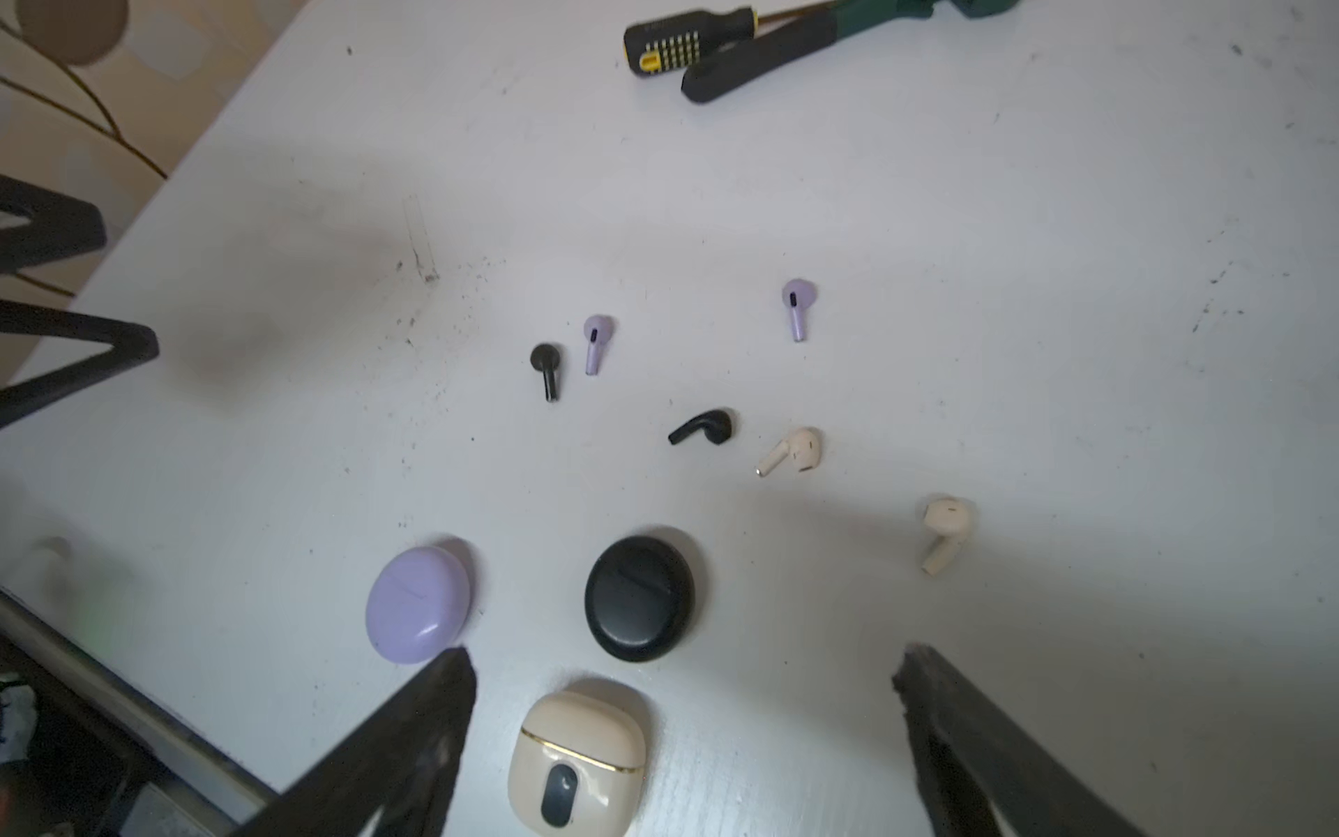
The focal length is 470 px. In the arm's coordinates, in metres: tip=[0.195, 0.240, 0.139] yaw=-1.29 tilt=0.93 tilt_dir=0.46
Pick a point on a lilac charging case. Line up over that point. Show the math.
Lilac charging case: at (420, 588)
Going straight down, the gripper lands at: (745, 658)
Error right in the picture ≈ -0.147 m
Error up in the picture ≈ 0.027 m
Picture right, in the arm's axes = (cos(yaw), sin(yaw)) = (cos(-1.29), sin(-1.29)) = (0.277, -0.961)
Picture up, in the arm's axes = (-sin(yaw), cos(yaw)) = (0.961, 0.277)
Move = error right × picture right + error up × picture up = -0.147 × (0.277, -0.961) + 0.027 × (0.961, 0.277) = (-0.015, 0.149) m
New position = tip + move = (0.195, 0.240) + (-0.015, 0.149) = (0.180, 0.389) m
Length of the move = √((-0.015)² + 0.149²) = 0.150 m
Already lined up (within 0.02 m)? 0.150 ≥ 0.02, so no
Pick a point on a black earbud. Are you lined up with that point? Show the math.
Black earbud: at (713, 423)
Going straight down, the gripper lands at: (745, 658)
Error right in the picture ≈ -0.007 m
Error up in the picture ≈ 0.097 m
Picture right, in the arm's axes = (cos(yaw), sin(yaw)) = (cos(-1.29), sin(-1.29)) = (0.277, -0.961)
Picture up, in the arm's axes = (-sin(yaw), cos(yaw)) = (0.961, 0.277)
Move = error right × picture right + error up × picture up = -0.007 × (0.277, -0.961) + 0.097 × (0.961, 0.277) = (0.091, 0.034) m
New position = tip + move = (0.195, 0.240) + (0.091, 0.034) = (0.286, 0.274) m
Length of the move = √(0.091² + 0.034²) = 0.097 m
Lined up (within 0.02 m)? 0.097 ≥ 0.02, so no
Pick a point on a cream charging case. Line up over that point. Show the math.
Cream charging case: at (579, 759)
Going straight down, the gripper lands at: (745, 658)
Error right in the picture ≈ -0.064 m
Error up in the picture ≈ -0.033 m
Picture right, in the arm's axes = (cos(yaw), sin(yaw)) = (cos(-1.29), sin(-1.29)) = (0.277, -0.961)
Picture up, in the arm's axes = (-sin(yaw), cos(yaw)) = (0.961, 0.277)
Move = error right × picture right + error up × picture up = -0.064 × (0.277, -0.961) + (-0.033) × (0.961, 0.277) = (-0.049, 0.052) m
New position = tip + move = (0.195, 0.240) + (-0.049, 0.052) = (0.146, 0.292) m
Length of the move = √((-0.049)² + 0.052²) = 0.071 m
Already lined up (within 0.02 m)? 0.071 ≥ 0.02, so no
